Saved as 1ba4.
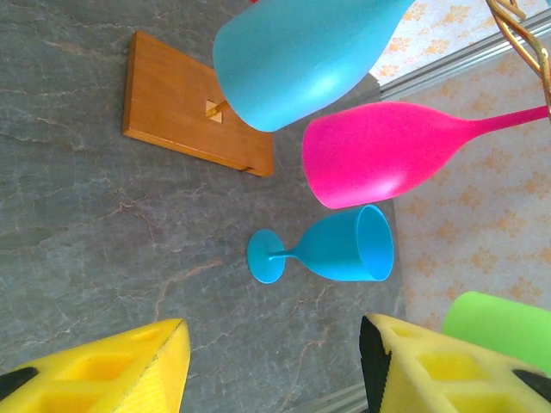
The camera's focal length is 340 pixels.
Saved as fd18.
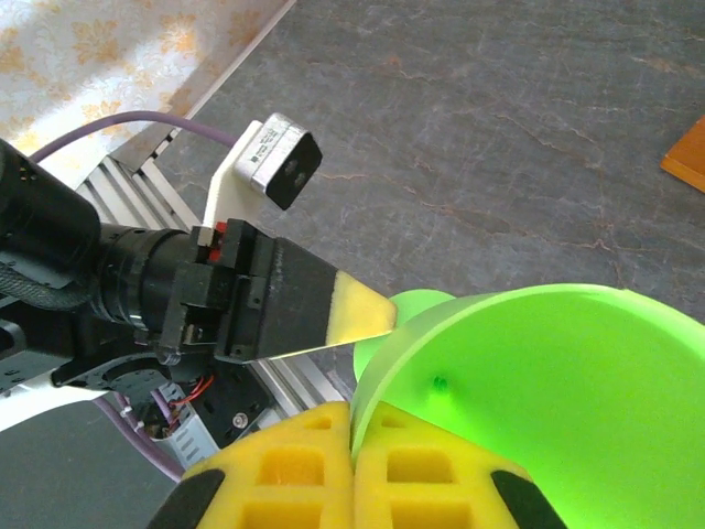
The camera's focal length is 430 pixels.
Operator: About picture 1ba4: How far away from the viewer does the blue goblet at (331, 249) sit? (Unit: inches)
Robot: 14.1
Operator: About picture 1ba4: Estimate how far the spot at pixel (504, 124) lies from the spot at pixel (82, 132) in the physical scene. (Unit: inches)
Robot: 13.8
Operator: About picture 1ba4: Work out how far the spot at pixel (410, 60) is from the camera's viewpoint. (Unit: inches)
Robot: 33.6
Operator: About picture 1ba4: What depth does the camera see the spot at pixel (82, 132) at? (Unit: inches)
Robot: 12.8
